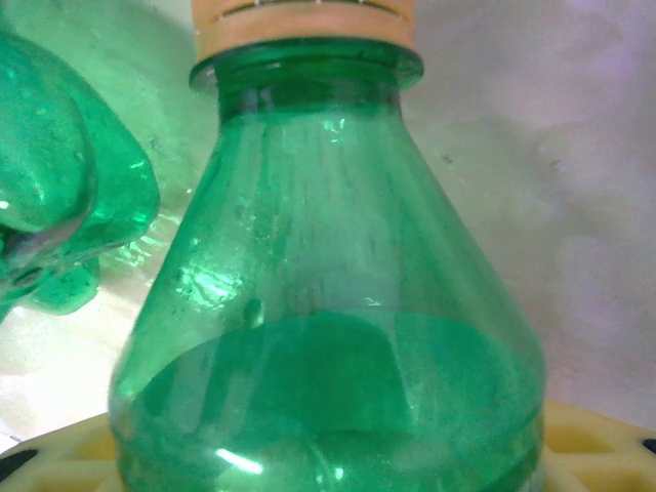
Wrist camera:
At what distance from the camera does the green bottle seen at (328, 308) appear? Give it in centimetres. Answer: Approximately 6 cm
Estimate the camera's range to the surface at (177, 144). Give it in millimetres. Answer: Approximately 96 mm
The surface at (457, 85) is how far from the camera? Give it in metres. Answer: Approximately 0.09 m
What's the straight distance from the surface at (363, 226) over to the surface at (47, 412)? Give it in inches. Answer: Approximately 4 in
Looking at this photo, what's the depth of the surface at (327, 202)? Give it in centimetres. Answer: Approximately 6 cm
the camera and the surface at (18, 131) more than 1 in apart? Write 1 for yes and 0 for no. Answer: 1
